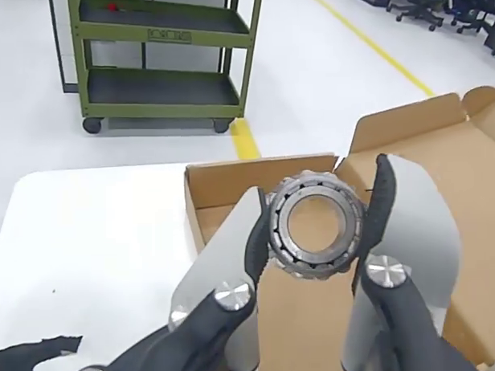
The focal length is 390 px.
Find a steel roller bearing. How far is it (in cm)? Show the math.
Pixel: (289, 194)
Endpoints: (315, 172), (315, 279)
Apparent span = 279 - 172 = 107 px
Real span: about 3.3 cm
Distance from the camera = focal length * real span / apparent span = 390 * 3.3 / 107 = 12.0 cm
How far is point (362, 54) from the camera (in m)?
2.496
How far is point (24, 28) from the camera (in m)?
2.025
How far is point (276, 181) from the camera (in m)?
0.513
